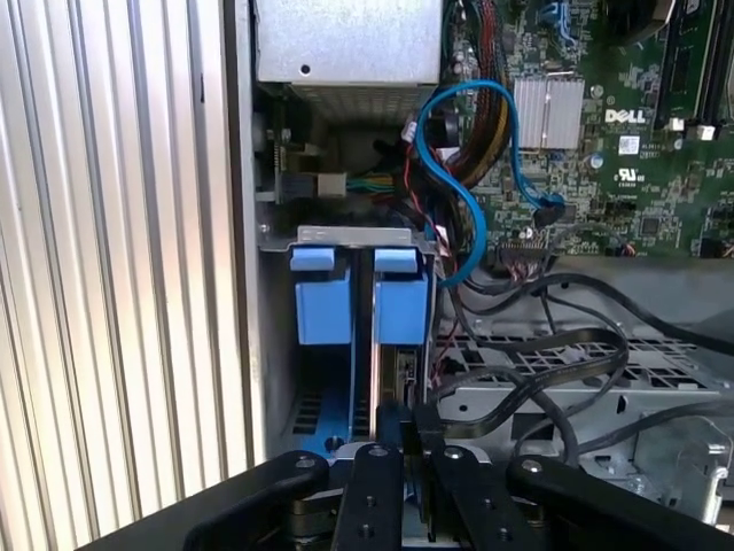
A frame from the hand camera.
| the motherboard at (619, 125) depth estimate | 292 mm |
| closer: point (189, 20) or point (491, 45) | Point (491, 45) |
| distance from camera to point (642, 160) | 297 mm |
